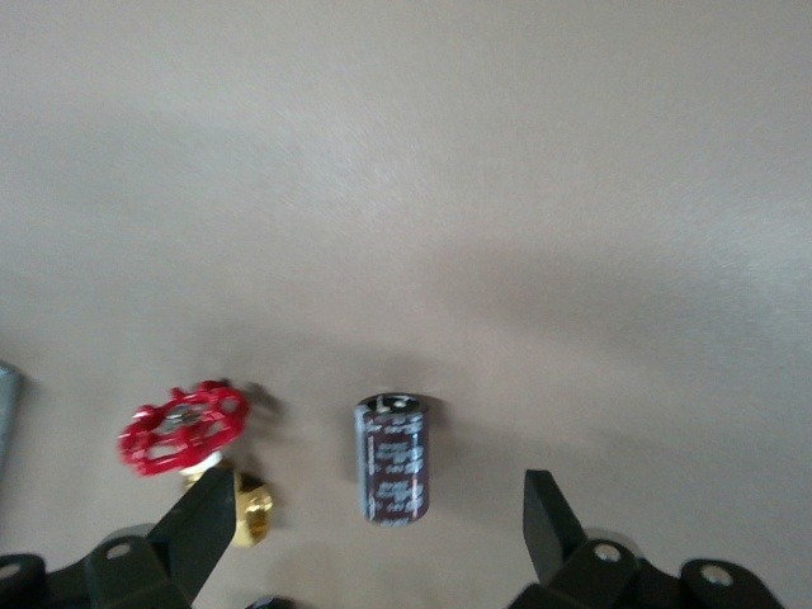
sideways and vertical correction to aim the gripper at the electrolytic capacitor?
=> Right by 0.3 cm; up by 0.1 cm
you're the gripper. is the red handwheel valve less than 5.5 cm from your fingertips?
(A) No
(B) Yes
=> (A)
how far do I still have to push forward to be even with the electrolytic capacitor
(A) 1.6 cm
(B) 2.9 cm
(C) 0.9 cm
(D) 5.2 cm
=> (B)
